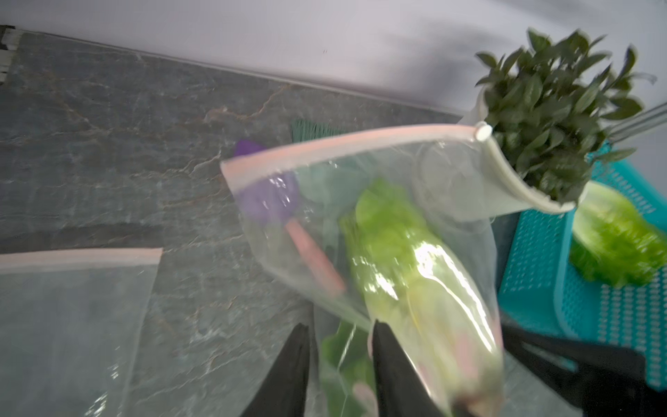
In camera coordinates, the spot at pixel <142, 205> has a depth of 10 in.
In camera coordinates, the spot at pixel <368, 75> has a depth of 15 in.
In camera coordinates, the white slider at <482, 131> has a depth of 9 in.
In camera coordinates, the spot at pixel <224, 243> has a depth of 11 in.
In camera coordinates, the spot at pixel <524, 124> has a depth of 9 in.
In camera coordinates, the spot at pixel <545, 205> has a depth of 10 in.
